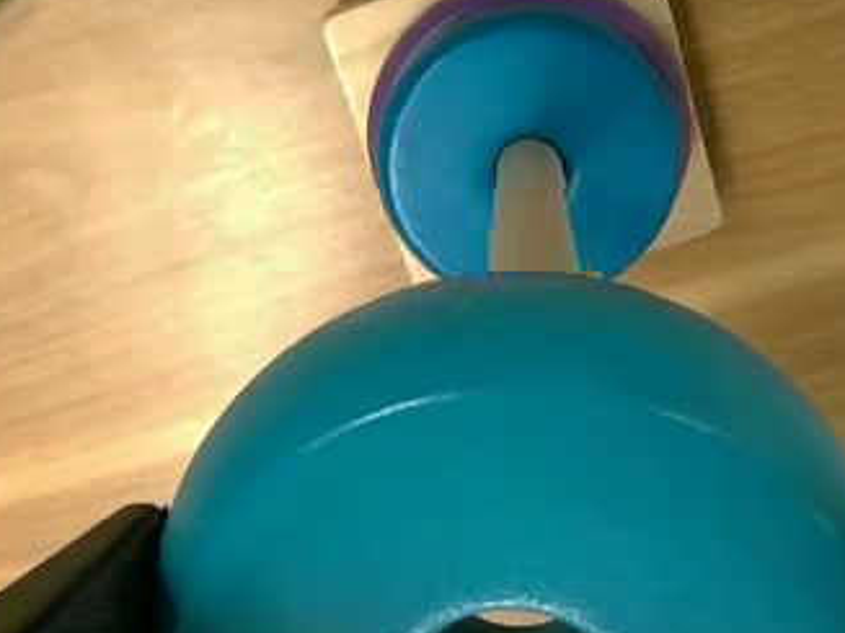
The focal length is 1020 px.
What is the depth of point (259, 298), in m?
0.293
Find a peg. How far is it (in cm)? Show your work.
Pixel: (531, 213)
Edge pixels: (494, 205), (564, 205)
Span in pixels = 564 - 494 = 70 px
True span ~ 1.2 cm
Depth = focal length * true span / span in pixels = 1020 * 1.2 / 70 = 17.5 cm
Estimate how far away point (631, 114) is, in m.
0.223
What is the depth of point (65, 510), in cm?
31.6
